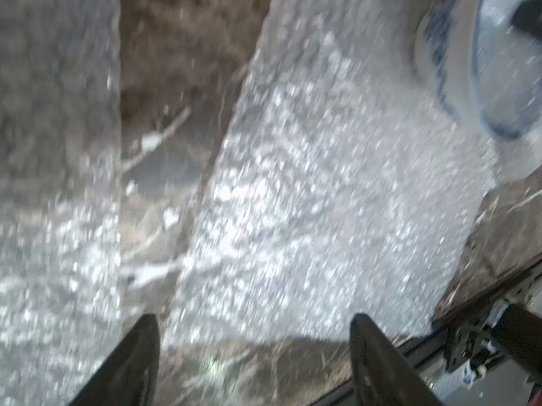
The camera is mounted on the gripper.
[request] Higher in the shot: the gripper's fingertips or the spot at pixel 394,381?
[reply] The gripper's fingertips.
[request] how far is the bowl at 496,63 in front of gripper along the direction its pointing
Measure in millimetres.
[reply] Approximately 154 mm.
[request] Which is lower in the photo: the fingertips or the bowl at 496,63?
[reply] The fingertips.
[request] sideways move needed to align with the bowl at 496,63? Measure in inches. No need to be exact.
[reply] 7 in right.
